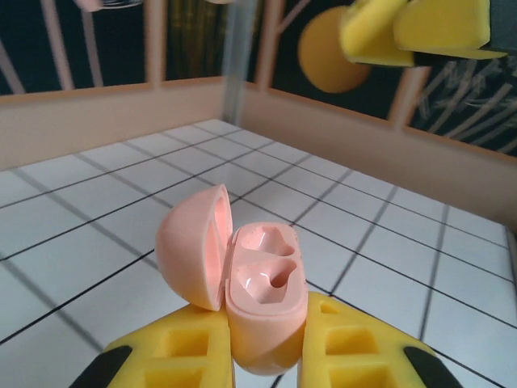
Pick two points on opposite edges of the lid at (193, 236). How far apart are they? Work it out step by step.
Actual span ≈ 2.9 cm
Edges: (185, 299), (200, 191)
Apparent span = √((200 - 185)² + (299 - 191)²) = 109 px
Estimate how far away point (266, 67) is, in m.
0.81
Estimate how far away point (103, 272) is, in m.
0.34
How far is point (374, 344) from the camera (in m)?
0.07
